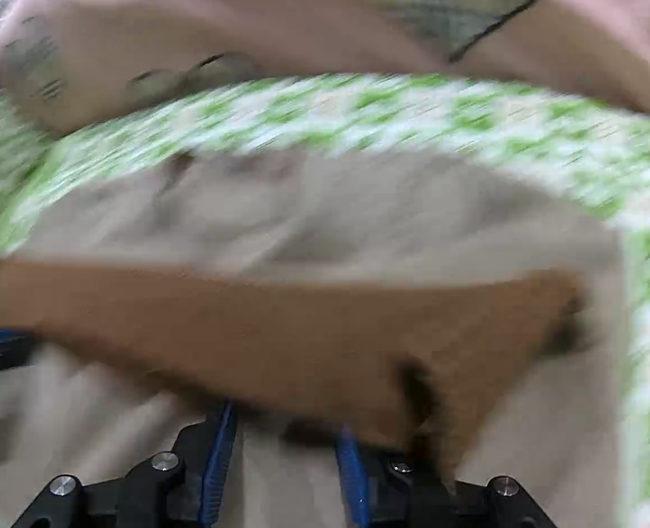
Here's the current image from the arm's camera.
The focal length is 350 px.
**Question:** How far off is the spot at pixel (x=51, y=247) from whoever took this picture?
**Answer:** 26.1 cm

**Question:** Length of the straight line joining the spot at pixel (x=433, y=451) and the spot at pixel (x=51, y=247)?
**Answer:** 35.1 cm

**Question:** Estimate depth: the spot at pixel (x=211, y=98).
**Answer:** 32.1 cm

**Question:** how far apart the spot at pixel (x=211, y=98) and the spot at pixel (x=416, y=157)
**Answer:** 23.5 cm

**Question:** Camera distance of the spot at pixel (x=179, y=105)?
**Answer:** 34.1 cm

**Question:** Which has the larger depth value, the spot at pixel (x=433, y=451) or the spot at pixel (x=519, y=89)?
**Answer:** the spot at pixel (x=519, y=89)

